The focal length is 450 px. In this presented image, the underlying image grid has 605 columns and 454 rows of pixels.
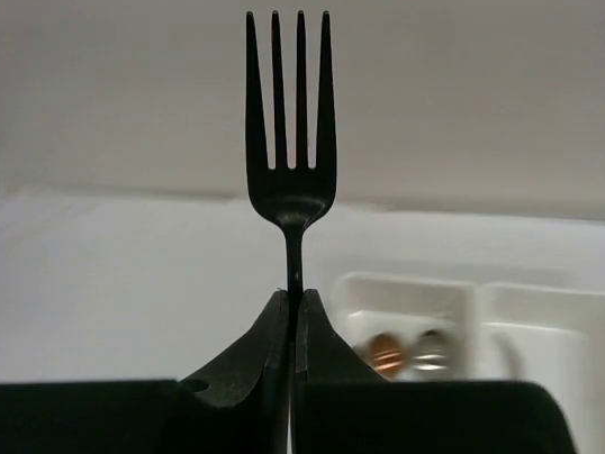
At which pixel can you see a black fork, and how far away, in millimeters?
(292,193), 141 millimeters

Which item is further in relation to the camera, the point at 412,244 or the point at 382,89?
the point at 412,244

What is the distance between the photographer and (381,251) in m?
0.56

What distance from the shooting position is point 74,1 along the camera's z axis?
0.39 metres

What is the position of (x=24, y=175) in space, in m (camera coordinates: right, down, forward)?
(-0.434, -0.080, 0.702)

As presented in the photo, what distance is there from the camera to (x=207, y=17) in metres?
0.38

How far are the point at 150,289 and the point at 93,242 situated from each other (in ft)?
0.40

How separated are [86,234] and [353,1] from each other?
1.598 feet

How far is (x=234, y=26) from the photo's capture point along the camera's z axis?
38.6 cm

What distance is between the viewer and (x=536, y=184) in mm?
522

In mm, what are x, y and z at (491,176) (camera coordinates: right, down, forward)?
(225, -59, 522)

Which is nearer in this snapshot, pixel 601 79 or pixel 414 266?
pixel 601 79

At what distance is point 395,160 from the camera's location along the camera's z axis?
1.709 feet

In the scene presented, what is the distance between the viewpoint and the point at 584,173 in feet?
1.60

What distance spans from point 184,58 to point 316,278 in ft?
0.94

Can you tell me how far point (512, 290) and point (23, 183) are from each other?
2.311ft

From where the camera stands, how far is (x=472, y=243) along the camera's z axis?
0.55 meters

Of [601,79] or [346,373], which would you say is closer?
[346,373]
